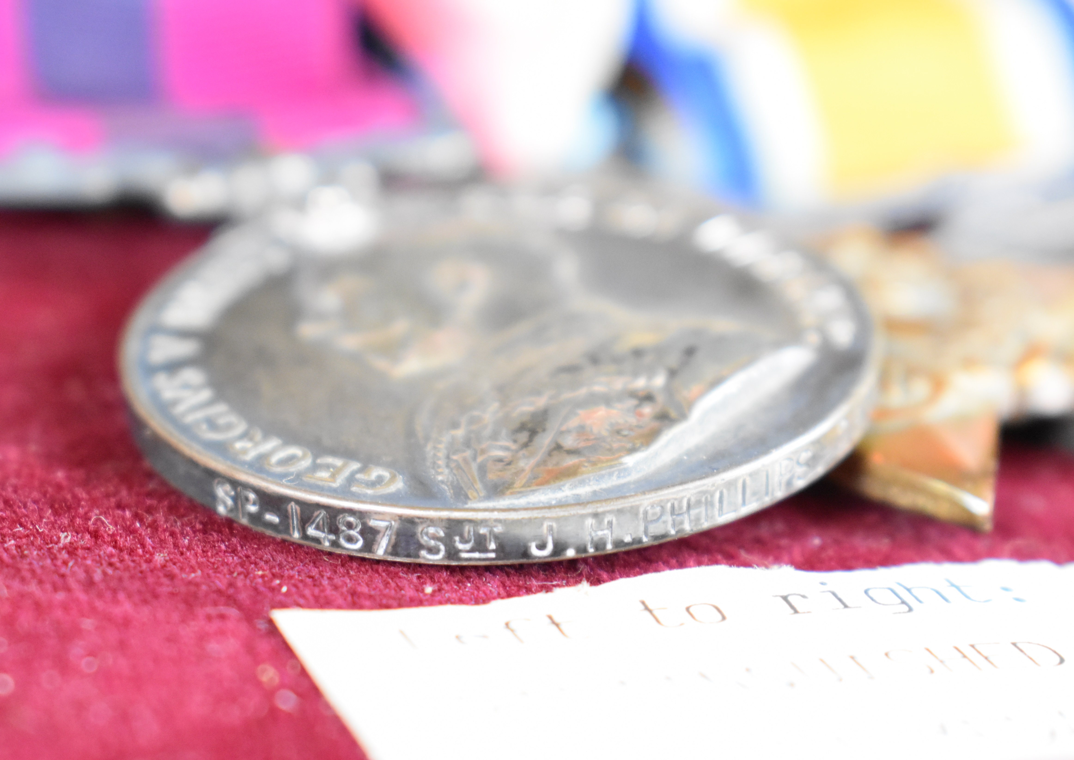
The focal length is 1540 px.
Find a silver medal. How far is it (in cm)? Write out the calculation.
Pixel: (496, 370)
Edges: (126, 381), (872, 365)
Apparent span = sqrt((872 - 126)^2 + (381 - 365)^2) = 746 px
Physical span ≈ 3.6 cm
Depth = focal length * physical span / apparent span = 1540 * 3.6 / 746 = 7.4 cm
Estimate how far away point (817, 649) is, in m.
0.066
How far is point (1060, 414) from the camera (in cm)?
8.3
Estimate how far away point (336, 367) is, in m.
0.076
